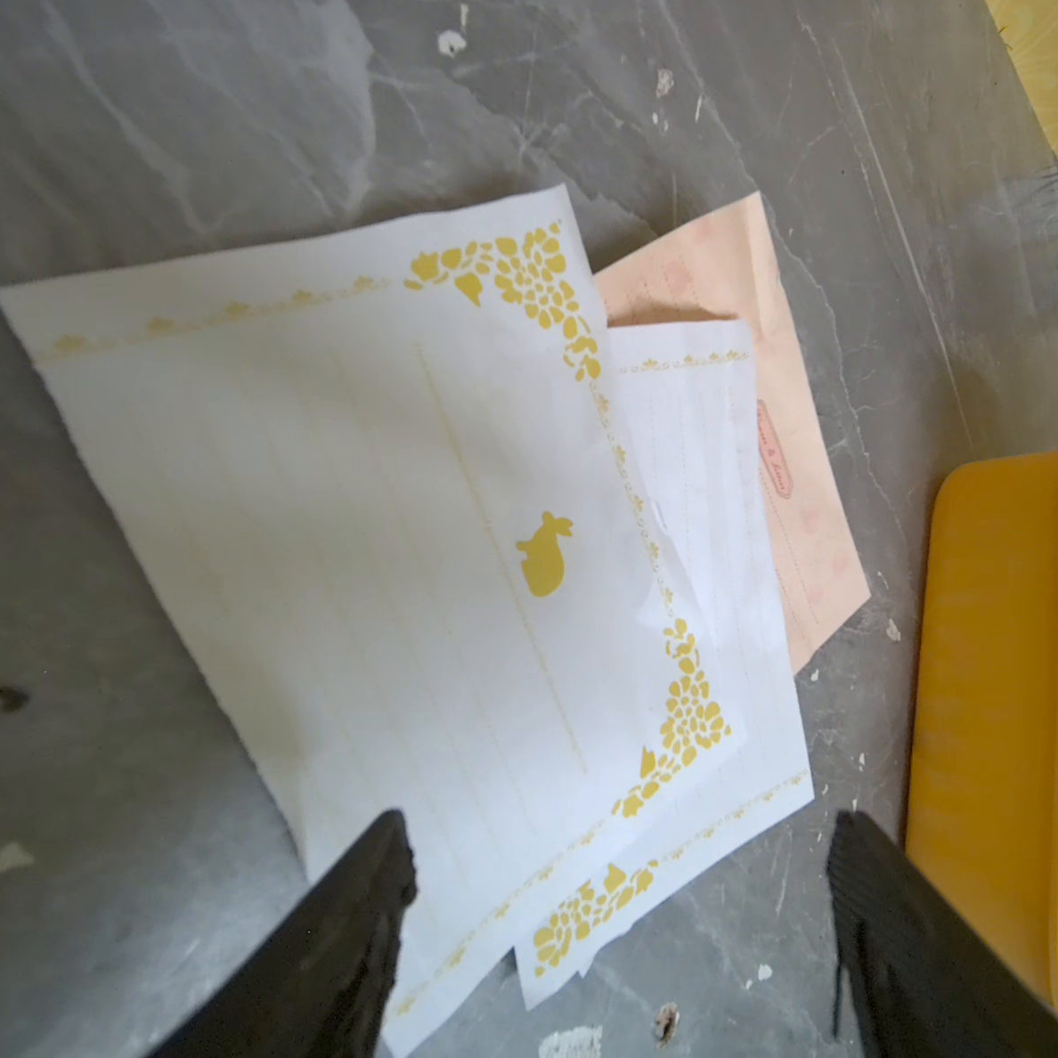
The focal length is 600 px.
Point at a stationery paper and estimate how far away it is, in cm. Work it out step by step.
Position in the image: (345, 418)
Edges: (280, 244), (605, 864)
Span in pixels = sqrt((605 - 280)**2 + (864 - 244)**2) = 700 px
Actual span ~ 14.6 cm
Depth = focal length * actual span / span in pixels = 600 * 14.6 / 700 = 12.5 cm
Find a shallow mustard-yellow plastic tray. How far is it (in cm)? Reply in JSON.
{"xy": [1021, 744], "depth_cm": 23.9}
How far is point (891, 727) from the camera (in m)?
0.278
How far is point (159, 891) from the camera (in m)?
0.096
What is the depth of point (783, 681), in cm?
18.7
